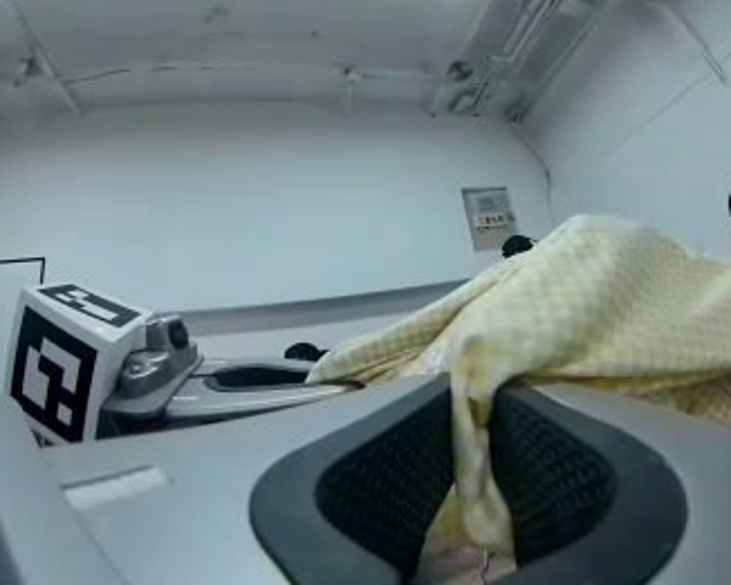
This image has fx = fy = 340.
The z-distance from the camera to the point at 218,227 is 2.43 meters.
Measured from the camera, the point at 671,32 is 1.11 meters away.
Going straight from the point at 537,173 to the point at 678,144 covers 1.42 meters.
